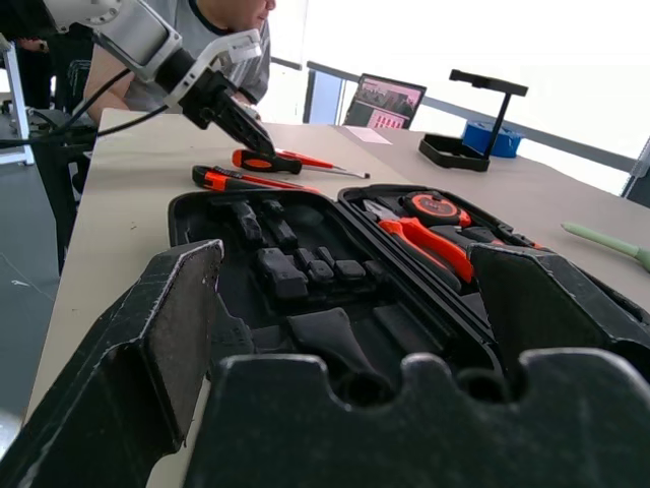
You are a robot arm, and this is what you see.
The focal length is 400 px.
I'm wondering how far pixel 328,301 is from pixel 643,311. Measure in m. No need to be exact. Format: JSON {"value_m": 0.21}
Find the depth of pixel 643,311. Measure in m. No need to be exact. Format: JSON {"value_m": 0.26}
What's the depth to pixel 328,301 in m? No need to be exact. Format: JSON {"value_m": 0.25}
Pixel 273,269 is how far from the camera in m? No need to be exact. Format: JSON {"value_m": 0.26}
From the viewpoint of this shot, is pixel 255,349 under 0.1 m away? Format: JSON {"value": false}
